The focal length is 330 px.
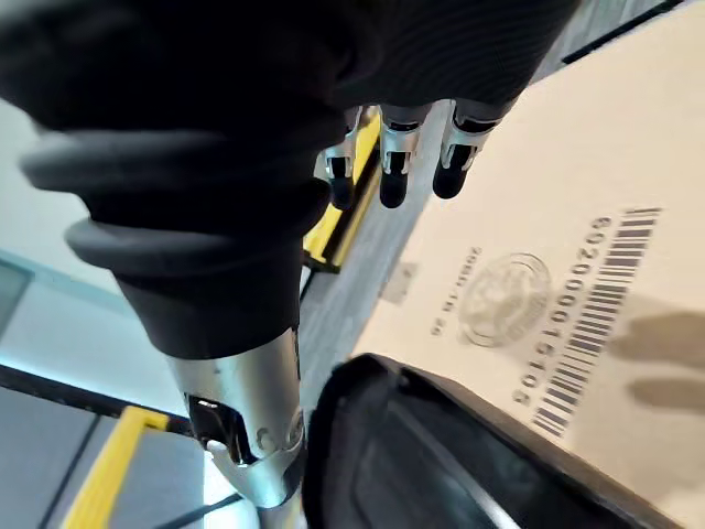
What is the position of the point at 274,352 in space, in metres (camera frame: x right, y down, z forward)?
(-0.014, 0.015, 0.068)

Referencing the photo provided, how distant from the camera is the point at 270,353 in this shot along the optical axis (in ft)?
0.220

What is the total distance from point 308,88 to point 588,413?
0.146 metres

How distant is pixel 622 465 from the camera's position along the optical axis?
0.358ft

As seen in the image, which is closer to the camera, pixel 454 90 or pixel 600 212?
pixel 454 90

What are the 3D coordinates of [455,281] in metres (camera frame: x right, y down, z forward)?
(0.074, 0.002, 0.222)

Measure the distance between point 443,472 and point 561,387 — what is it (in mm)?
60

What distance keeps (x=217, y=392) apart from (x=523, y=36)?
84 millimetres

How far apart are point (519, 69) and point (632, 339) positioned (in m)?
0.113

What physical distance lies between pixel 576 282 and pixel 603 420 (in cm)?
6.1

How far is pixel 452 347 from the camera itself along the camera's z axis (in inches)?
7.76

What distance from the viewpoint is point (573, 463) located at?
11.4cm

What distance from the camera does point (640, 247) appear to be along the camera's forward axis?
136mm

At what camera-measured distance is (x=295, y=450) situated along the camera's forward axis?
8.7 centimetres

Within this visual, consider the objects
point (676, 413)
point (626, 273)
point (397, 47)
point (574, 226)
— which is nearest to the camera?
point (397, 47)

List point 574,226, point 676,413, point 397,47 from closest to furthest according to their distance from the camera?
point 397,47 < point 676,413 < point 574,226

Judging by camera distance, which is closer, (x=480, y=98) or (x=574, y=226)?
(x=480, y=98)

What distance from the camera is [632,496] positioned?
0.335 ft

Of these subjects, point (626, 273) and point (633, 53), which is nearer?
point (626, 273)

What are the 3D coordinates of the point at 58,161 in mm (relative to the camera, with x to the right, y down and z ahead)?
(-36, -15, 42)

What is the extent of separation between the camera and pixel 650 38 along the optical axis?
181 mm

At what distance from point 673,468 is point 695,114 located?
0.481 feet

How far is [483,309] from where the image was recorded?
0.629 feet
